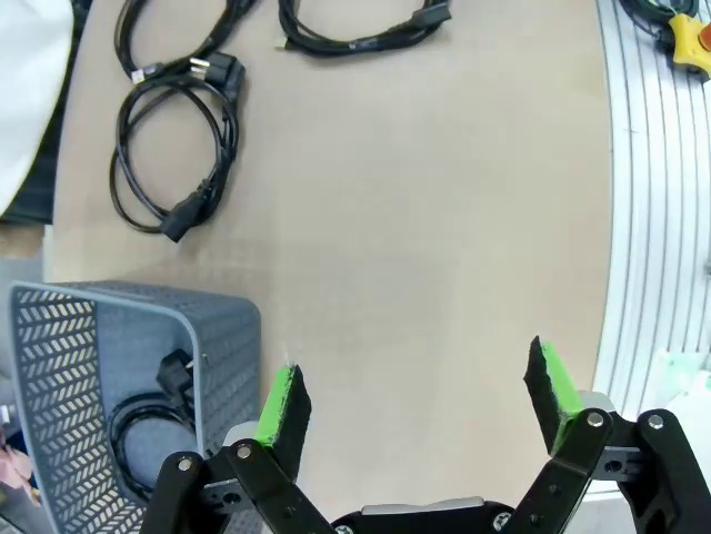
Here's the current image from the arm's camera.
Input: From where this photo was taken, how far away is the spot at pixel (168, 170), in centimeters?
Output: ~36 cm
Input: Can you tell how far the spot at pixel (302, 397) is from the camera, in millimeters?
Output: ~136 mm
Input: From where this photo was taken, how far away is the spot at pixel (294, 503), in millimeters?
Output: ~76 mm
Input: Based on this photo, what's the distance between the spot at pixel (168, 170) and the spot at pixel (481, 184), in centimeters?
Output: ~29 cm
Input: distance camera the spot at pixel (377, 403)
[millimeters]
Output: ~346 mm
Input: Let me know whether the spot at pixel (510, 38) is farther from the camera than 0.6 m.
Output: no
